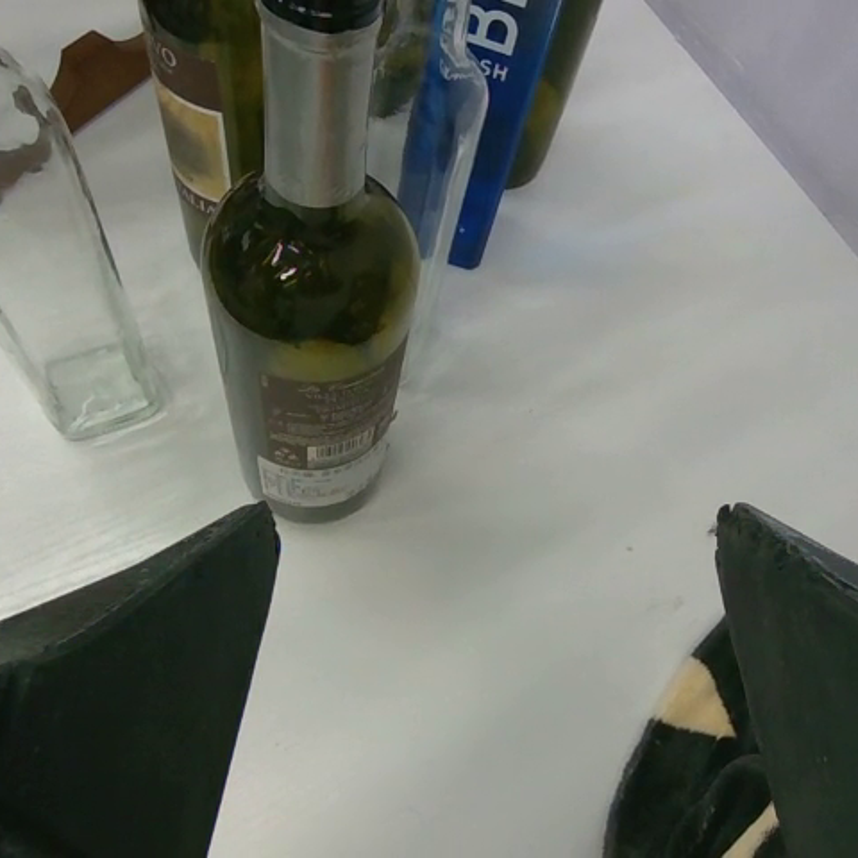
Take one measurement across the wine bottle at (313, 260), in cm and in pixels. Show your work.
Physical span ≈ 7.1 cm
Edges: (202, 260), (419, 260)
Span in pixels = 419 - 202 = 217 px
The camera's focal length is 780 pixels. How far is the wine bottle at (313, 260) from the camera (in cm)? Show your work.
Distance = focal length × physical span / span in pixels = 780 × 7.1 / 217 = 25.5 cm
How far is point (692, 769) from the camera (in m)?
0.392
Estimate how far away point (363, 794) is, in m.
0.360
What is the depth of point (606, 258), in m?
0.541
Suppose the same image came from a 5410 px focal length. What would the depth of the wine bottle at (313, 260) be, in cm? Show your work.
Distance = focal length × physical span / span in pixels = 5410 × 7.1 / 217 = 177.0 cm
